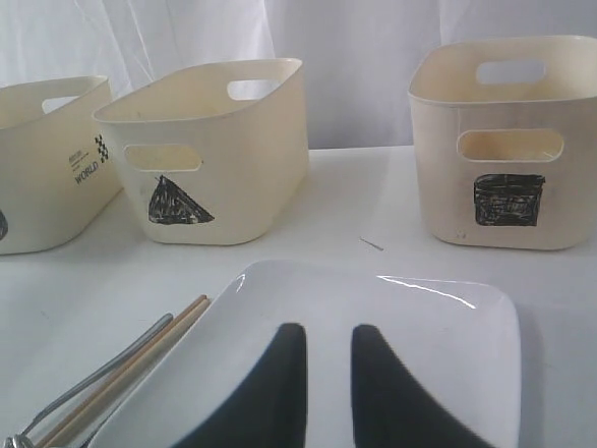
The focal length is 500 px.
Operator: right of the claw: the plate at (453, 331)?
Robot: Yes.
Operator: Would moving the gripper 10 centimeters in its pointing direction leave it still before the plate?
Robot: Yes.
